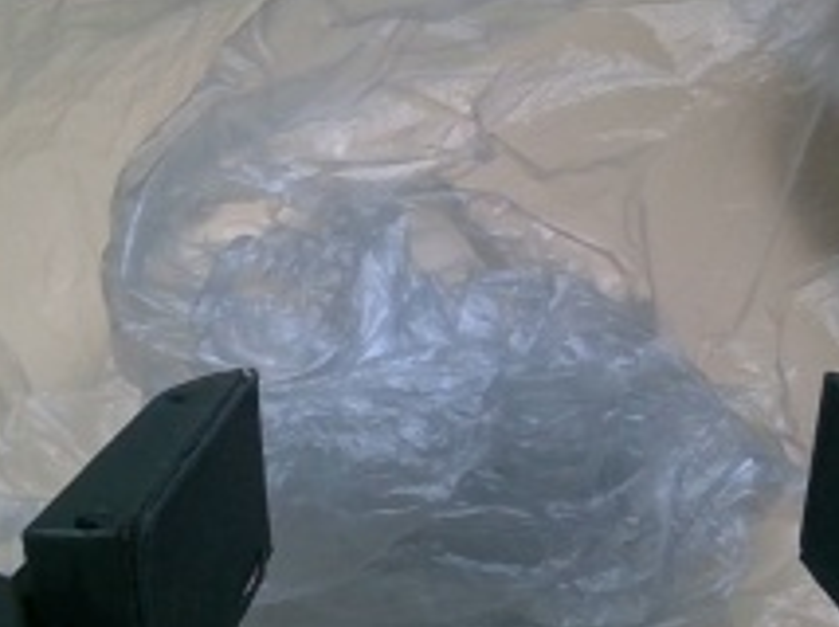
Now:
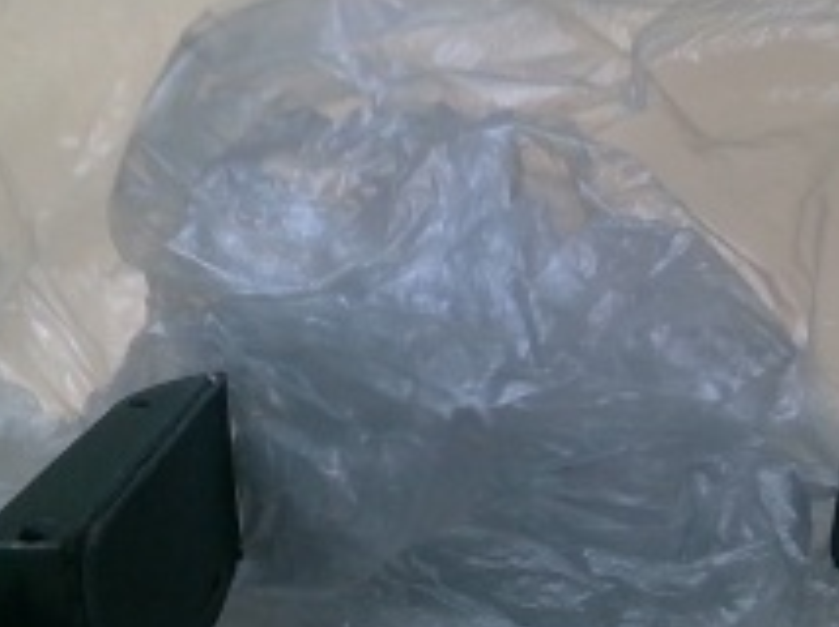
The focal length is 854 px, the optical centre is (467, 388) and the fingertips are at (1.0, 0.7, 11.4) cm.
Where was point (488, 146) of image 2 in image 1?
[393, 242]
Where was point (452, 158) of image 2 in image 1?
[378, 260]
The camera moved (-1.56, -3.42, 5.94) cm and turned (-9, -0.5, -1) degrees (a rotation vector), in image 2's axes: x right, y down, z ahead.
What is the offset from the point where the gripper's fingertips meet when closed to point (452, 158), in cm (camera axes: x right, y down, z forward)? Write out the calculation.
In image 1: (378, 260)
Lens distortion: small
Without the rotation = (378, 260) rotated by (9, 0.5, 1) degrees = (386, 117)
Shift in x = 386 - 452 = -66 px
Pixels from centre = 386 - 467 = -81 px
Depth = (focal length * move right - pixels from centre * move ahead) / shift = (854 * (-1.56) - (-81) * 5.94) / (-66) = (-1332.24 - (-481.14)) / (-66) = -851.1 / (-66) = 12.9 cm
Right of the camera = (x - centre x) * depth / focal length = (452 - 467) * 12.9 / 854 = -0.2 cm
Down from the camera = (y - centre y) * depth / focal length = (158 - 388) * 12.9 / 854 = -3.5 cm
Offset = (right, down, depth) - fingertips = (-0.2, -3.5, 12.9) - (1.0, 0.7, 11.4) = (-1.2, -4.2, 1.5) cm
Between the fingers? no
